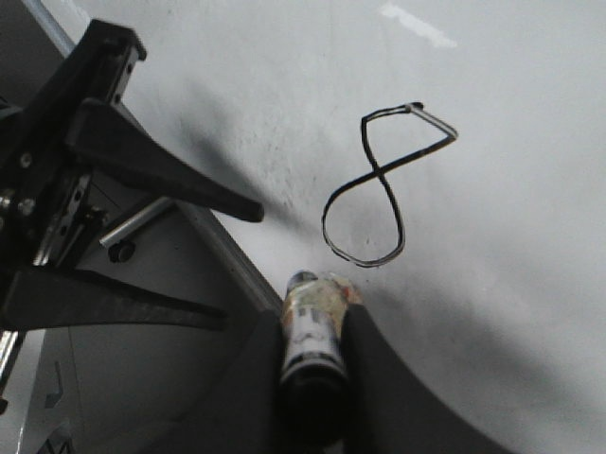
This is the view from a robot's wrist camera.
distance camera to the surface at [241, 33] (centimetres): 26.5
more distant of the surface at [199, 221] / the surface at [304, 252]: surface at [199, 221]
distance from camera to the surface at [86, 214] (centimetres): 22.2
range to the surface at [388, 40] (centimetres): 20.1
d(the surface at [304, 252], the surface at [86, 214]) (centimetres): 11.1
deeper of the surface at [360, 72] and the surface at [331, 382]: surface at [360, 72]
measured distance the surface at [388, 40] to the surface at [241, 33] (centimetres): 10.1
